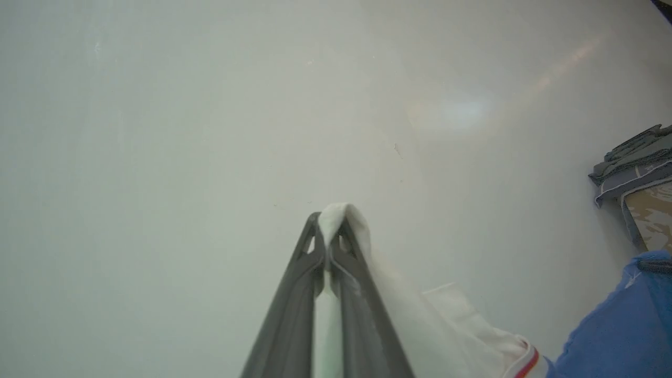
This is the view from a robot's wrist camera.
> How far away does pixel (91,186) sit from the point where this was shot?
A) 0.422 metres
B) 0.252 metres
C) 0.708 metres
A
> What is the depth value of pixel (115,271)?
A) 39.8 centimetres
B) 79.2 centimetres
A
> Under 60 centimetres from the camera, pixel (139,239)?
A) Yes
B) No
A
